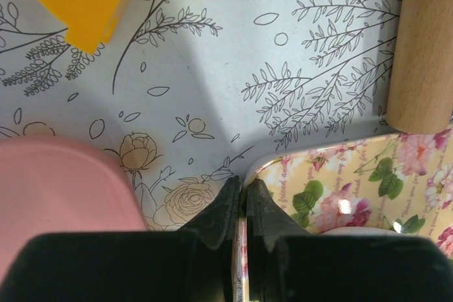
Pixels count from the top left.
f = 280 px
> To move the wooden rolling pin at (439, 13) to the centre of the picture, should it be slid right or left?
left
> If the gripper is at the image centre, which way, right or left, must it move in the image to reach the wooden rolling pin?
right
